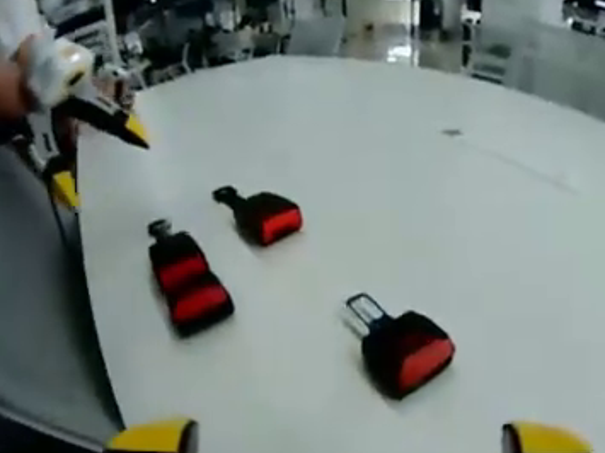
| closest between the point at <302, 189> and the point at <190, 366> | the point at <190, 366> |
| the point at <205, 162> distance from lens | 23.0 inches |
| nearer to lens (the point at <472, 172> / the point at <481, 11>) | the point at <472, 172> |
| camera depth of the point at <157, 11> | 174.6 inches |
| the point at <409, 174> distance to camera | 18.5 inches |
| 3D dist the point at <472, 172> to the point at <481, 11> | 191.5 inches |
